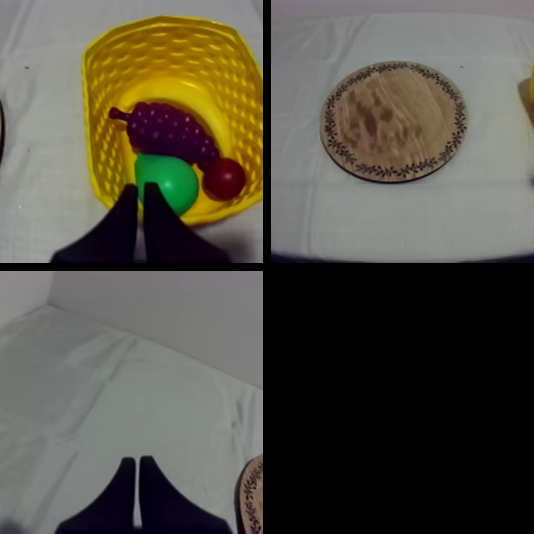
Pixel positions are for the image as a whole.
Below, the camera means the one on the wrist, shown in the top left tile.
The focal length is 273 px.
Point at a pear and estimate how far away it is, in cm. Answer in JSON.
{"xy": [172, 183], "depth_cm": 25.5}
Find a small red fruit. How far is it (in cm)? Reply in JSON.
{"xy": [224, 177], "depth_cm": 27.1}
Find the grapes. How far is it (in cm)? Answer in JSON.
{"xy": [170, 131], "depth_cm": 27.8}
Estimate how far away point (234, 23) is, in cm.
42.6
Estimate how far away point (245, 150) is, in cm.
29.4
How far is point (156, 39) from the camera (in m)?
0.31
